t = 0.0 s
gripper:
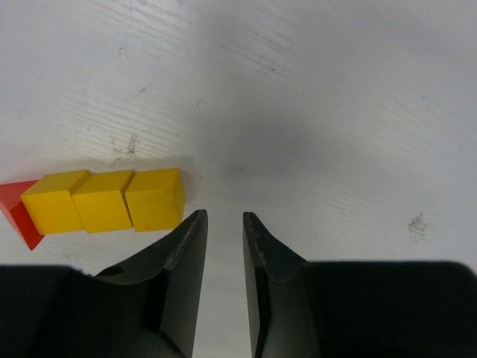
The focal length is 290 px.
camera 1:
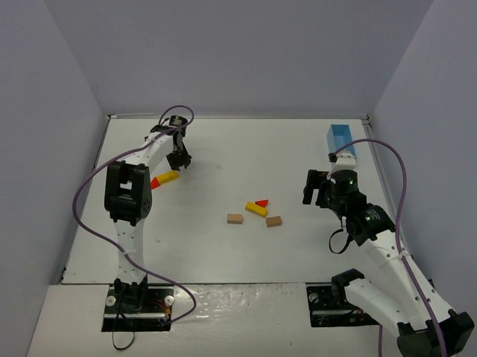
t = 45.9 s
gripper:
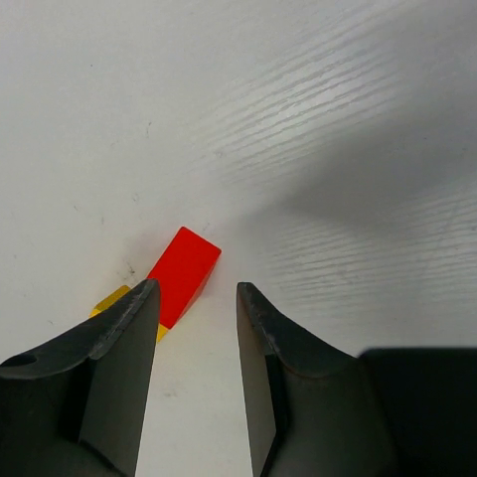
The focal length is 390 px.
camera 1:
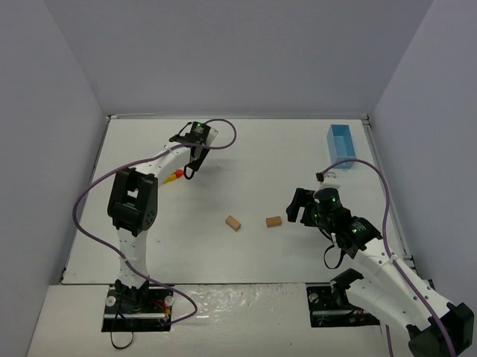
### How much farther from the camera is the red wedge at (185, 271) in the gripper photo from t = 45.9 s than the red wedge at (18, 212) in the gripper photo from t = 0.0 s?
2 in

